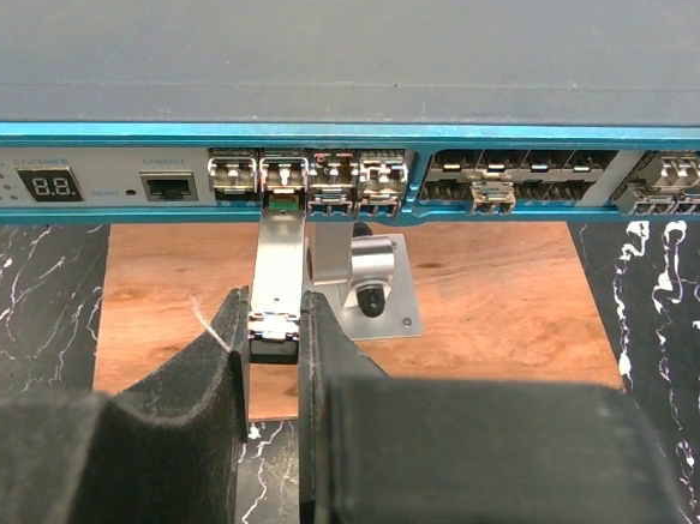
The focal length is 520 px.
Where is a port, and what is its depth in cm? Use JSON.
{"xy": [169, 187], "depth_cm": 16.0}
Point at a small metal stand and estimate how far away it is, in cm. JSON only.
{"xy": [360, 263], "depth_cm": 40.3}
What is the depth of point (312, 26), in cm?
16.9
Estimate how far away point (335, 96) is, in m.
0.150
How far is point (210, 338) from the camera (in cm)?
10.3
